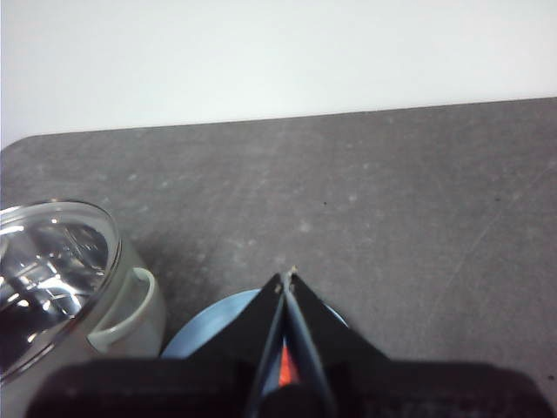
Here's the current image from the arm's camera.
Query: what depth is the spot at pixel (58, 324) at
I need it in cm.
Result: 46.3 centimetres
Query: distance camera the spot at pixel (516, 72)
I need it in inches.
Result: 26.6 inches
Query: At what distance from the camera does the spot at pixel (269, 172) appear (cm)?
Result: 65.2 centimetres
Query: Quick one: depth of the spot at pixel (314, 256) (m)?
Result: 0.488 metres
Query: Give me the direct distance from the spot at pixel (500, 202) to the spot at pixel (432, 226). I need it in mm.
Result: 98 millimetres
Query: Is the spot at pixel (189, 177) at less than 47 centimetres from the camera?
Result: no
